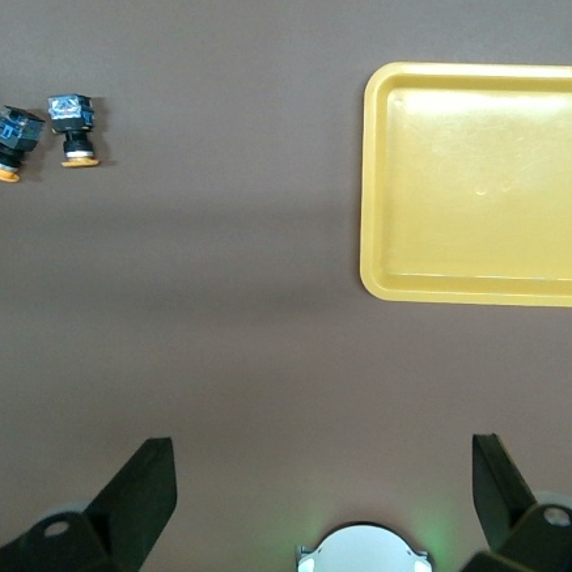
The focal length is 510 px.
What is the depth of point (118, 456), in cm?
69.5
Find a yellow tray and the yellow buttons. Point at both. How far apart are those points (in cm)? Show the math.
Yellow tray: pixel (376, 181), depth ≈ 57.1 cm
Yellow buttons: pixel (12, 142), depth ≈ 56.1 cm
Gap in the image plane ≈ 40.9 cm
Depth gap = 57.1 − 56.1 = 1.0 cm
Distance = √(gap in the image plane² + depth gap²) = √(40.9² + 1.0²) = 40.9 cm
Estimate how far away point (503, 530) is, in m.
0.12
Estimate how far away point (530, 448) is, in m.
0.66
